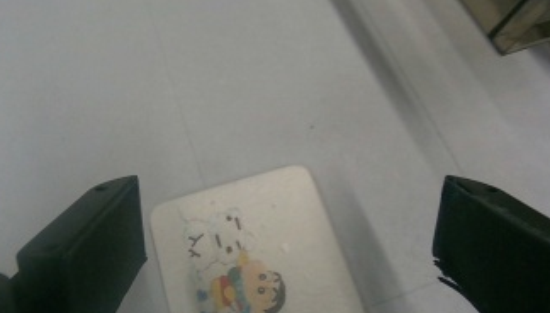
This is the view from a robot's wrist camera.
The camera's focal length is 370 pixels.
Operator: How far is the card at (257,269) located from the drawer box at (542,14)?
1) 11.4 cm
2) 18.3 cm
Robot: 1
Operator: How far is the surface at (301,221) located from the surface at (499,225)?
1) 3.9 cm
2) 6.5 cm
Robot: 2
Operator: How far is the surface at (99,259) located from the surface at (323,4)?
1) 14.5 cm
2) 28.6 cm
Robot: 1
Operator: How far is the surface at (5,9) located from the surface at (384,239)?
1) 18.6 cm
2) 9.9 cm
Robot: 1
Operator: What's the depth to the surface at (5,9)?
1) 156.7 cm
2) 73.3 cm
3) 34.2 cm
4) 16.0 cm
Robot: 4
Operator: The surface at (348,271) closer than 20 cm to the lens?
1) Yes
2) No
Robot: 1
